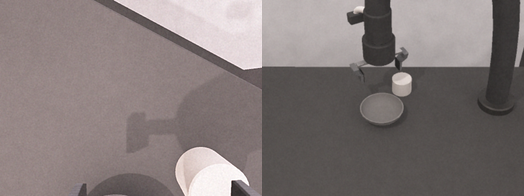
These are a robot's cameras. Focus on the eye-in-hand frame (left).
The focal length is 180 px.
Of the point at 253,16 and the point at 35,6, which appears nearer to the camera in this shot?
the point at 35,6

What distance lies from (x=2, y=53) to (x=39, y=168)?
117 mm

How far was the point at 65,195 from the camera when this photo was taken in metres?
0.18

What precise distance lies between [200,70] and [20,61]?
0.573 ft

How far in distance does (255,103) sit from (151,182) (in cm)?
13.2

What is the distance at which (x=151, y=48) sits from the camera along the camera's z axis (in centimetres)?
17.6

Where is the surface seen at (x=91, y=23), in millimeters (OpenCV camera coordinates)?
(-38, -71, 172)

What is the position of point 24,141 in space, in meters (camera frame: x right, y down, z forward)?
(-0.105, 0.043, 0.179)

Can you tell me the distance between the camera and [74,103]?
0.583ft

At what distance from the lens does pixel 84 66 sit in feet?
0.57

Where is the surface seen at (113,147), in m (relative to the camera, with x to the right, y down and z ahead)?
(-0.018, 0.050, 0.182)

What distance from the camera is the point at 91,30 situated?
0.567 feet

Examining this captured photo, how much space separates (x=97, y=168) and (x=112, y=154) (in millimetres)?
21

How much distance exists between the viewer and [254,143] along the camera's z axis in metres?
0.19

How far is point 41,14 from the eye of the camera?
0.17 m

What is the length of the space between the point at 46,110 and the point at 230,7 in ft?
2.12

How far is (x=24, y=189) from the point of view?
7.21 inches

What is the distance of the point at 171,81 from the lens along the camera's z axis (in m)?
0.18

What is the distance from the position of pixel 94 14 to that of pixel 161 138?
137 millimetres

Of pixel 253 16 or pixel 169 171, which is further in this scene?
pixel 253 16

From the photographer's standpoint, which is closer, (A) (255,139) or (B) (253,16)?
(A) (255,139)
